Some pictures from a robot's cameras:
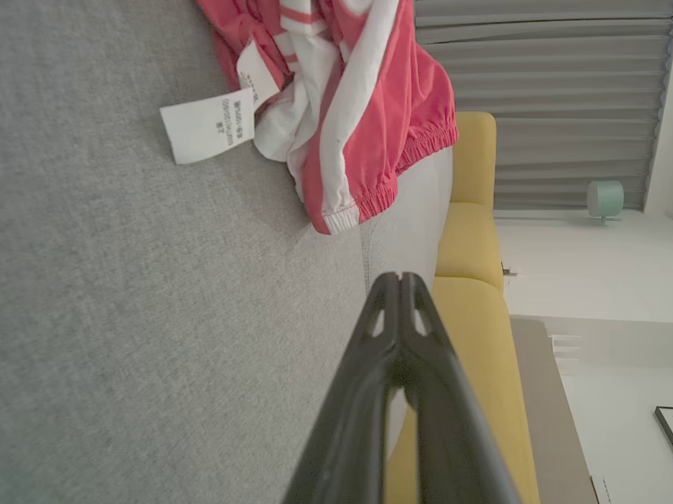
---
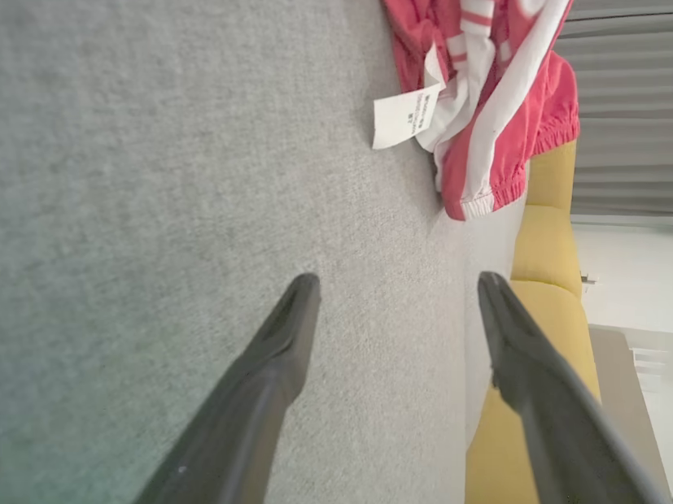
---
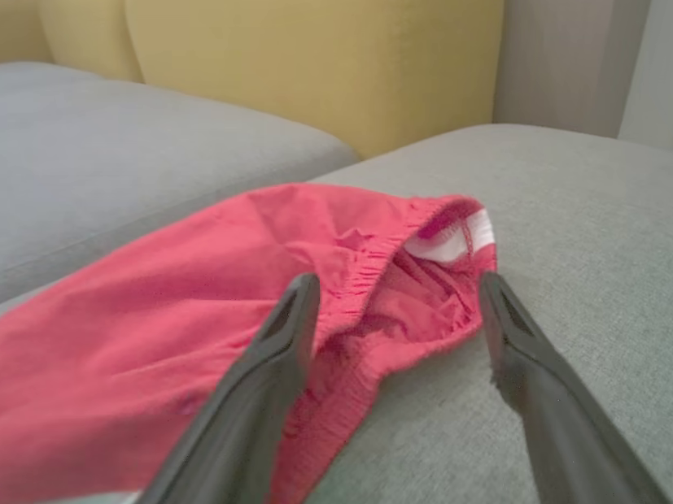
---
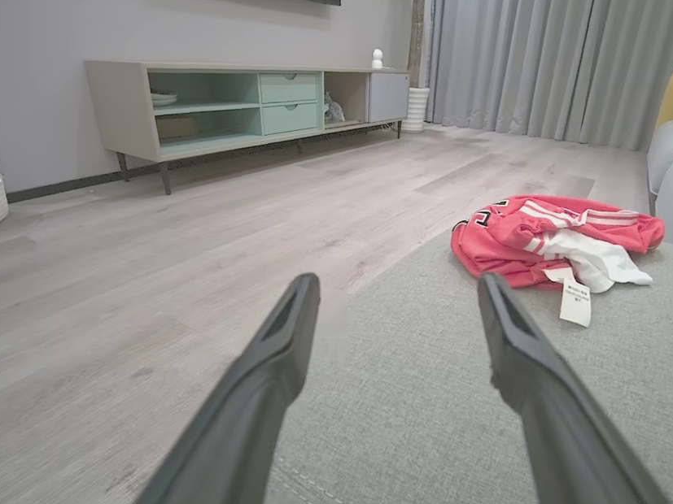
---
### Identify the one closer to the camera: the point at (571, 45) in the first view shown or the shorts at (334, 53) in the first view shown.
the shorts at (334, 53) in the first view shown

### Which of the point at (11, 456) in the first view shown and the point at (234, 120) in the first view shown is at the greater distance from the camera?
the point at (234, 120) in the first view shown

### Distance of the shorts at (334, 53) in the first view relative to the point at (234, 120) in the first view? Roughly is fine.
6cm

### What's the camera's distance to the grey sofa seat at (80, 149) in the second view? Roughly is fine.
9cm

